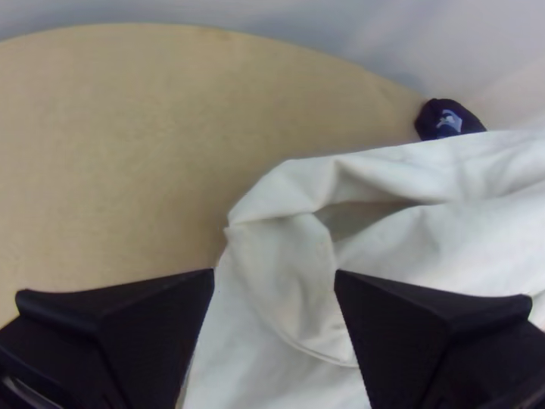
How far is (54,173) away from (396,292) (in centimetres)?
23.0

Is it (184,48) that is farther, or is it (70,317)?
(184,48)

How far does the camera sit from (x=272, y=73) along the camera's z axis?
0.286 m

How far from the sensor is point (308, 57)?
1.082 ft

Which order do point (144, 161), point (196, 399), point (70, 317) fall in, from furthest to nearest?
point (144, 161) → point (196, 399) → point (70, 317)

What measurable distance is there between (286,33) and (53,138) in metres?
0.345

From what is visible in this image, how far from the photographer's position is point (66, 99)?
0.168m

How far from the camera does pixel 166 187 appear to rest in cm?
19.6

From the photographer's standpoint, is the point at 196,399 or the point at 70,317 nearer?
the point at 70,317

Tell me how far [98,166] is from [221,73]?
0.521 ft

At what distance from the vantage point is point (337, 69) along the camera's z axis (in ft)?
1.162

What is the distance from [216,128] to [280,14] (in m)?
0.223

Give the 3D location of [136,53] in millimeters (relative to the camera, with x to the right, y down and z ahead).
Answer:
(-141, -158, 211)

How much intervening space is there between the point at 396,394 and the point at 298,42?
44.5 centimetres

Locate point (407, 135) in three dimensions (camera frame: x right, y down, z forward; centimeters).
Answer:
(23.2, -11.9, 39.7)

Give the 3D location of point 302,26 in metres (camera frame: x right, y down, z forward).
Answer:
(0.046, -0.274, 0.334)

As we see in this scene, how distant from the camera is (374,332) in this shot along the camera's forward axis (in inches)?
2.77

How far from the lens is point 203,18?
0.901ft

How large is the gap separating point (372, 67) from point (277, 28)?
0.248 meters

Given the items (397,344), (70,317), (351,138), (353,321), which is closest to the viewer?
(70,317)

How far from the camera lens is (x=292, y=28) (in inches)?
13.13

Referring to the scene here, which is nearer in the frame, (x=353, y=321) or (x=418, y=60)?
(x=353, y=321)

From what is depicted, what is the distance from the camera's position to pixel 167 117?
0.211 m
